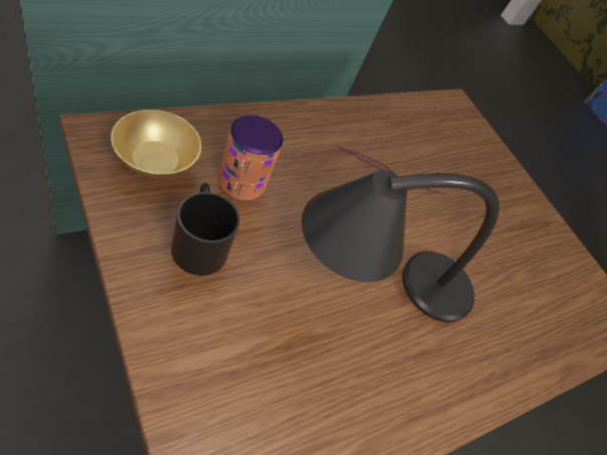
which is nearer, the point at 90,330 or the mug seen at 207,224 The mug seen at 207,224.
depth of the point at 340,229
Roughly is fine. 21 in.
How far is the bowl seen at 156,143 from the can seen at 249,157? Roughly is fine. 7 in.
